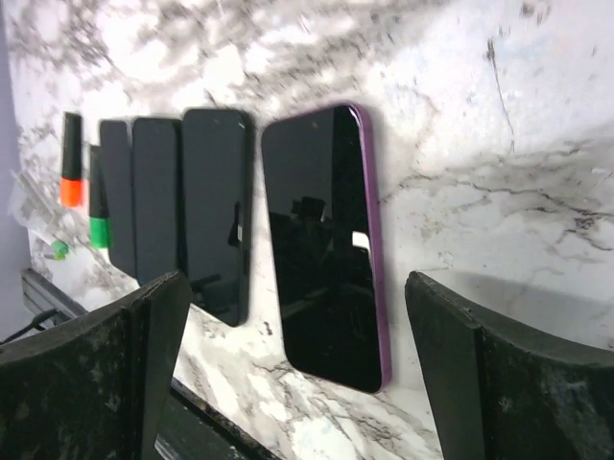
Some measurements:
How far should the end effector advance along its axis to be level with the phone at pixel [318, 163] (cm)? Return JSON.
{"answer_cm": 6.8}
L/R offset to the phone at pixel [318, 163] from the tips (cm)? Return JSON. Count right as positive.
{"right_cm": 1.1}
